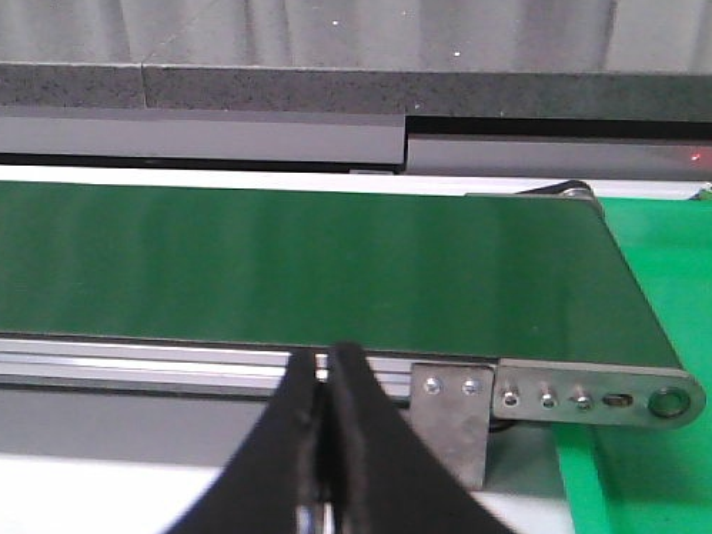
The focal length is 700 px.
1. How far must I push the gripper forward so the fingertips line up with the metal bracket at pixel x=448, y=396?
Still 14.7 cm.
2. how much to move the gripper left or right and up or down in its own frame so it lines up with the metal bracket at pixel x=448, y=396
Go 5.1 cm right and 10.4 cm down.
